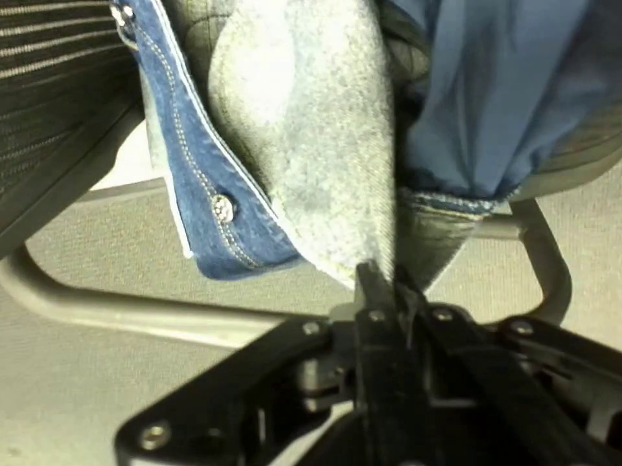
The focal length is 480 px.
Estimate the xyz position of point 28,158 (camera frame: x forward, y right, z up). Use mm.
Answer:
(248, -151, 40)

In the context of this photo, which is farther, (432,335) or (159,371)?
(159,371)

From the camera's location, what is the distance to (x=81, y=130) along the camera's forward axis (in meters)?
0.282

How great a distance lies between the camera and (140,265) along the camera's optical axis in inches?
43.40

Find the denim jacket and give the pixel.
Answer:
(329, 130)

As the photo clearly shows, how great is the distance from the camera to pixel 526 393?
9.2cm

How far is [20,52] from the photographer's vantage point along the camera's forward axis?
0.808 feet

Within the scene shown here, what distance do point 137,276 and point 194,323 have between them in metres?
0.898

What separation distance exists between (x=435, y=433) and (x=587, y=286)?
43.74 inches

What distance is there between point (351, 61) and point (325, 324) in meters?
0.100

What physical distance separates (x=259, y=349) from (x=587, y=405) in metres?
0.074

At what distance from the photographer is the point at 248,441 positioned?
0.098 meters

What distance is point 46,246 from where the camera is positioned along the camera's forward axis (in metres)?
1.090

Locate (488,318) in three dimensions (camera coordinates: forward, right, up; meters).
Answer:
(1.104, 0.404, -0.197)

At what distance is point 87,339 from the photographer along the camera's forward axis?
1237mm

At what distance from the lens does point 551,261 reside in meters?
0.400

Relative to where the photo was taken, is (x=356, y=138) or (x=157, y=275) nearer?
(x=356, y=138)
